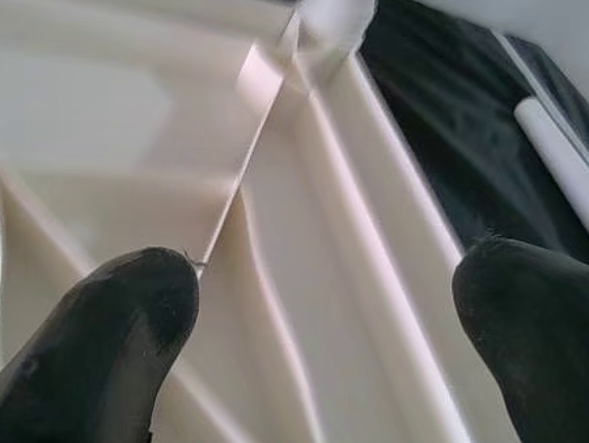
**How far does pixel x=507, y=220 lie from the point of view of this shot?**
43.0 centimetres

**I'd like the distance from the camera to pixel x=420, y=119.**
47.5 centimetres

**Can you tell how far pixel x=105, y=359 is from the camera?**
6.4 centimetres

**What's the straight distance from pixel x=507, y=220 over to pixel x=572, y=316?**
38.3 centimetres

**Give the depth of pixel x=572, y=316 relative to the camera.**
7.1 centimetres

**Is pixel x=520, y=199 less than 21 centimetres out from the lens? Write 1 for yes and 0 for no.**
0

